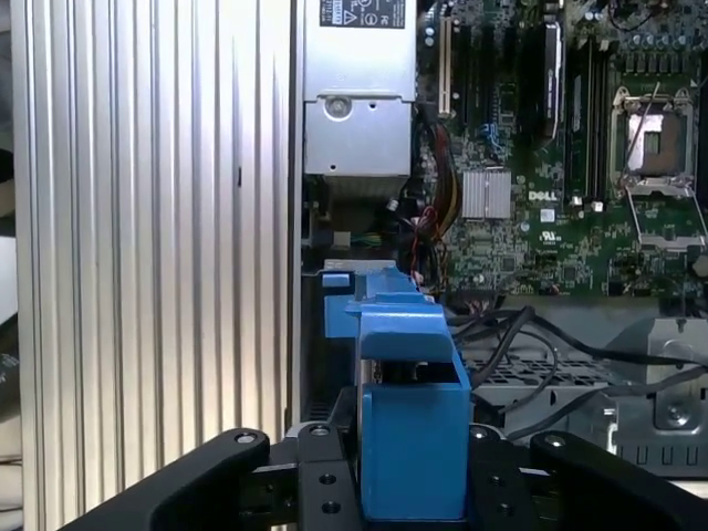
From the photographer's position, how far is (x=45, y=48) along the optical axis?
41.2 cm

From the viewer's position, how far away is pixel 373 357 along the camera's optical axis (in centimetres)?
9.7

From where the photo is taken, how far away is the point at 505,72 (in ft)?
1.302

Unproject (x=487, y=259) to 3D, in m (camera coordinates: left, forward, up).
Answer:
(-0.124, 0.405, 0.011)

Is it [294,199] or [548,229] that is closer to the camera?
[294,199]

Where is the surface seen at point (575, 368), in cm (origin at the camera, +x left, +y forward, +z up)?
(-19.3, 37.8, -8.5)

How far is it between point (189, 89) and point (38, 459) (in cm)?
38.7

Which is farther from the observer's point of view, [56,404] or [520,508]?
[56,404]

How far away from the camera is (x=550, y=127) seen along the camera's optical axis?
0.333 meters

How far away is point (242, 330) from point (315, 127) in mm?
235

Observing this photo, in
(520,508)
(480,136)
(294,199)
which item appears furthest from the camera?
(480,136)

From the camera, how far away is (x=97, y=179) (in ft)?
1.357

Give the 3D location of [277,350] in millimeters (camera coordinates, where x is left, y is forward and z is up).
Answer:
(74, 425, -76)

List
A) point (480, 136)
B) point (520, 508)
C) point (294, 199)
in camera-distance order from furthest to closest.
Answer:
point (480, 136)
point (294, 199)
point (520, 508)

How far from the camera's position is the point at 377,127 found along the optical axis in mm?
257

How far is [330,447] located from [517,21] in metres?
0.424

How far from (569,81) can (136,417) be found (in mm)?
509

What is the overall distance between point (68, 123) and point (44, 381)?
9.76 inches

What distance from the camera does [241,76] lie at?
0.419 m

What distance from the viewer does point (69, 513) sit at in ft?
1.375

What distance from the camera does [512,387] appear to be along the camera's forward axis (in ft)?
1.086

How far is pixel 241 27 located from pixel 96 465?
0.446m

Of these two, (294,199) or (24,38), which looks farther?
(24,38)
